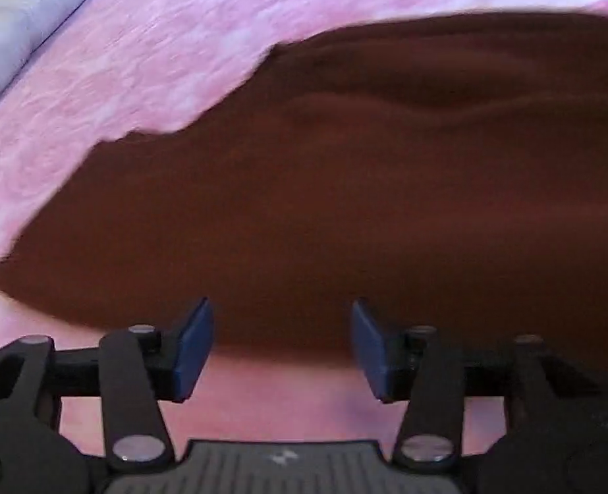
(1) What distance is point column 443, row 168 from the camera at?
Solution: It's roughly 26.3 centimeters from the lens.
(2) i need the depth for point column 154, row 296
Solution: Looks like 30.1 centimeters.
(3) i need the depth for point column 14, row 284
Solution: 39.1 centimeters or so.
